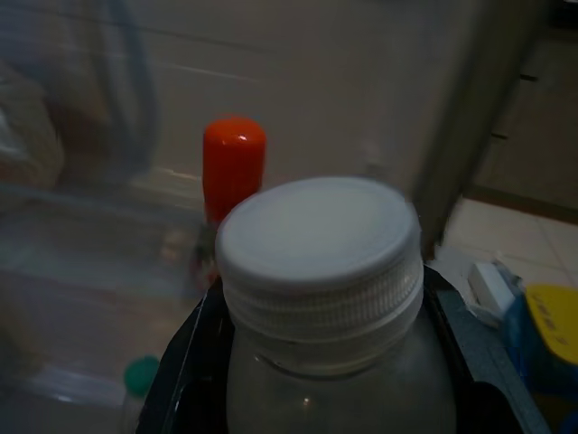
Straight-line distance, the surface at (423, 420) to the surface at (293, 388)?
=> roughly 27 mm
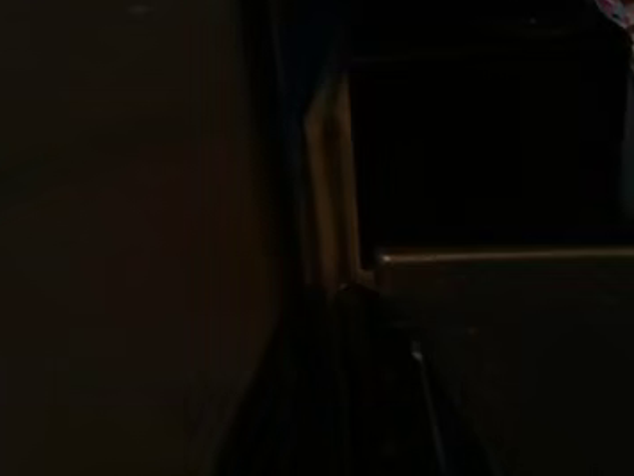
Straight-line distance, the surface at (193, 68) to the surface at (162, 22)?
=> roughly 7 mm
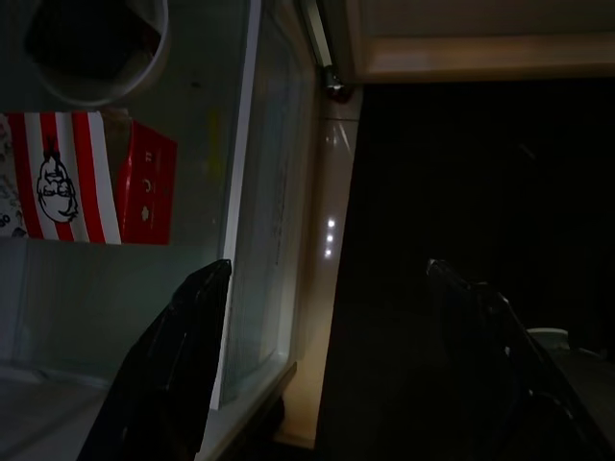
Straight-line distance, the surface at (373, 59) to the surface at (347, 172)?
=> roughly 174 mm
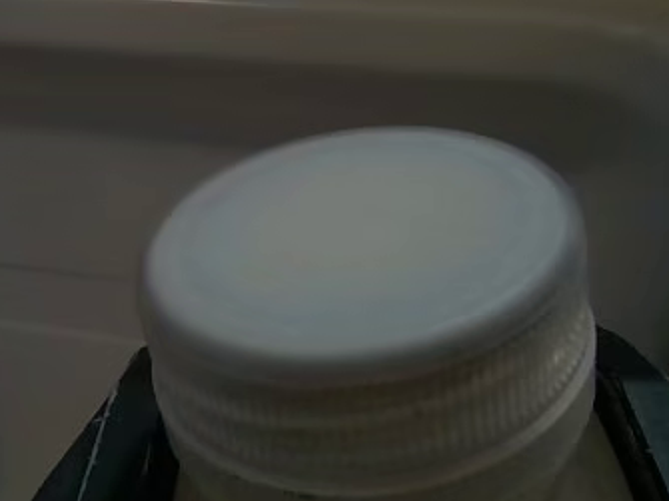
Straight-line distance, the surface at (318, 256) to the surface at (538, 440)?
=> roughly 24 mm
